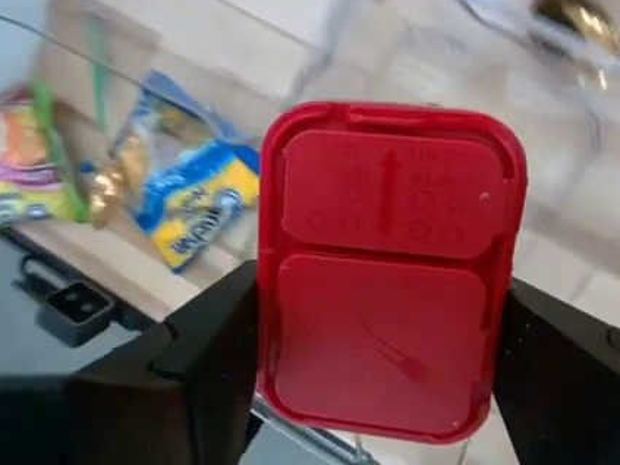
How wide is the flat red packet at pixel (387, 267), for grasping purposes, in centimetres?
4.7 cm

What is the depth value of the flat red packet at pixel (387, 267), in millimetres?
88 mm

